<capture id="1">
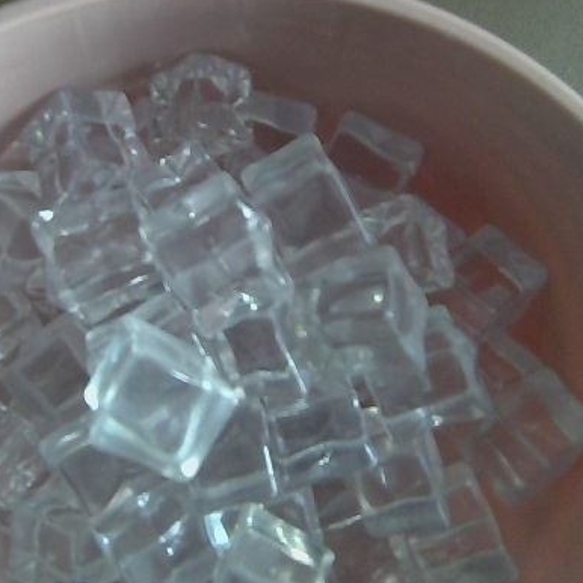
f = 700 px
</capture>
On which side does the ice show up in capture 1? left
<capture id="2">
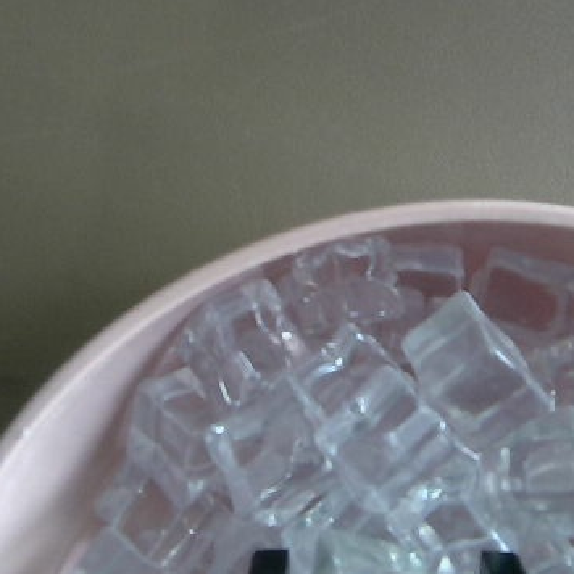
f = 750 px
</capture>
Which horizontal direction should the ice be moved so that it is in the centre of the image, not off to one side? left
